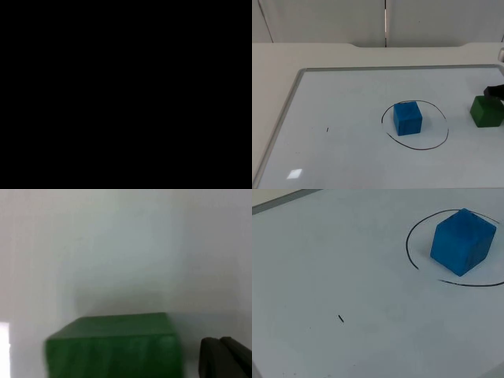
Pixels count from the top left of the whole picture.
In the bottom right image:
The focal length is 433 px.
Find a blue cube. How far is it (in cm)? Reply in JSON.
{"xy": [463, 240], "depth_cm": 48.8}
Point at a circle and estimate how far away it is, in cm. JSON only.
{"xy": [415, 262], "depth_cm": 53.8}
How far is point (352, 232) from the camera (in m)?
0.576
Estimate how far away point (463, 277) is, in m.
0.521
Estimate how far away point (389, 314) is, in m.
0.486
